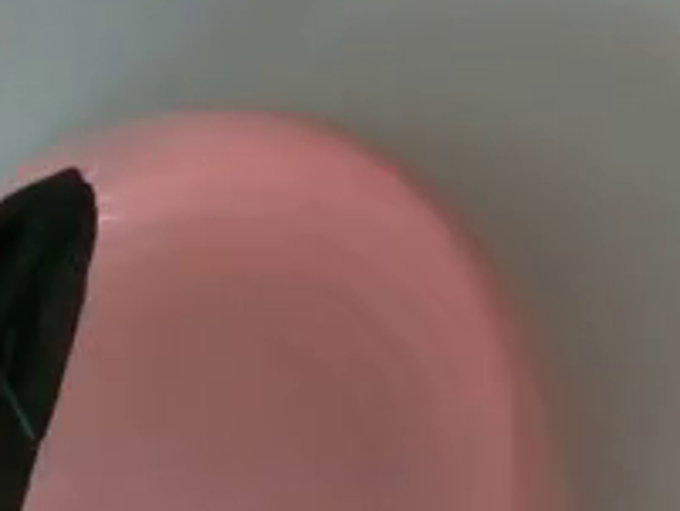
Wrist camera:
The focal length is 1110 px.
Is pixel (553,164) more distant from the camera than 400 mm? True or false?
False
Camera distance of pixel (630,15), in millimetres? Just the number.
197
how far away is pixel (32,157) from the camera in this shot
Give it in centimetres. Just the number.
26.2
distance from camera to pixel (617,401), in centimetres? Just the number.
15.9
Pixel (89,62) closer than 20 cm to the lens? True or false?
False
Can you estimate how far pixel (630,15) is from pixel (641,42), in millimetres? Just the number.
7
